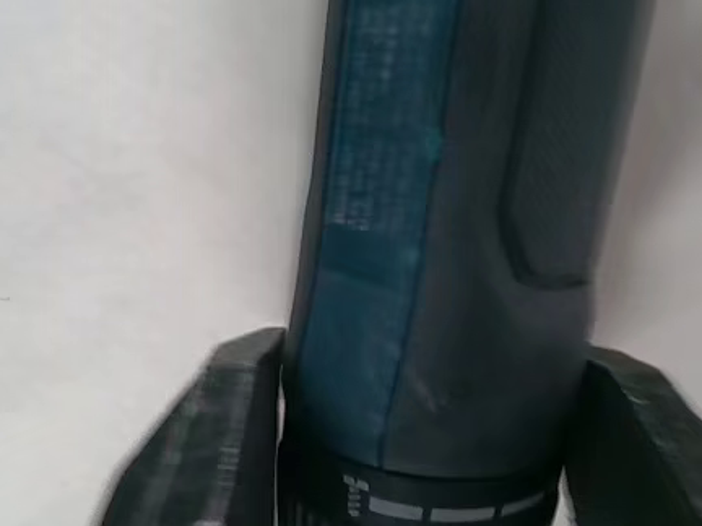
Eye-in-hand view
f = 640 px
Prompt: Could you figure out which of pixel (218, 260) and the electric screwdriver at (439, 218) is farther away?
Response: pixel (218, 260)

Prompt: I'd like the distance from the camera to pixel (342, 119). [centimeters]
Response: about 6.8 centimeters

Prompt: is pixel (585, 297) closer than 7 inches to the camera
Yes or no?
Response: yes

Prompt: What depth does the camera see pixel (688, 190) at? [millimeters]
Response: about 89 millimeters

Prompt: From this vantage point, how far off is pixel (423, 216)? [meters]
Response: about 0.065 meters

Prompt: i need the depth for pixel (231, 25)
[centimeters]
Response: about 9.1 centimeters

